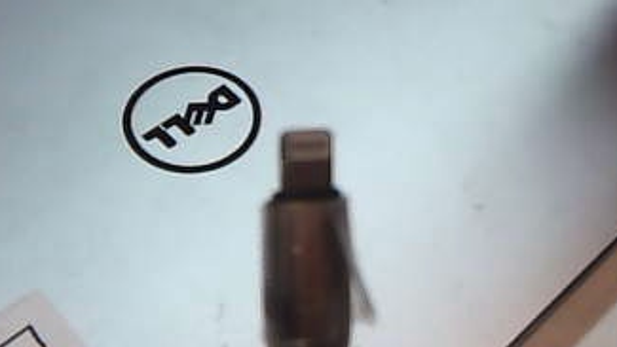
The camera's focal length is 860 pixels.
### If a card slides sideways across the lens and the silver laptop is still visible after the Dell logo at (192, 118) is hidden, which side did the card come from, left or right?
right

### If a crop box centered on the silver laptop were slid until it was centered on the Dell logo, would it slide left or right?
right

